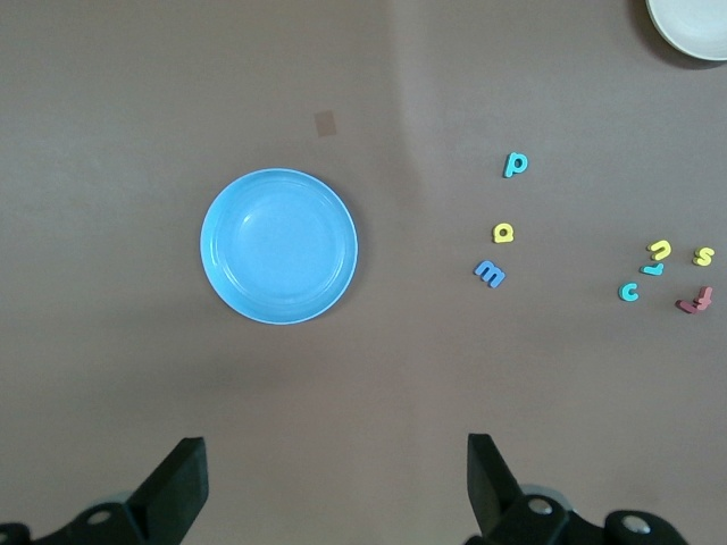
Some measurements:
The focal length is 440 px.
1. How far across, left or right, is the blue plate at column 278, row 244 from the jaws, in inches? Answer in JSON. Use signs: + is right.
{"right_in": -4.2}
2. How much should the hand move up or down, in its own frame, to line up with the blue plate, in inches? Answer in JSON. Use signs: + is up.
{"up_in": 2.7}
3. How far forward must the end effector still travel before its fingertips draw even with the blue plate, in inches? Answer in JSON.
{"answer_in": 16.5}
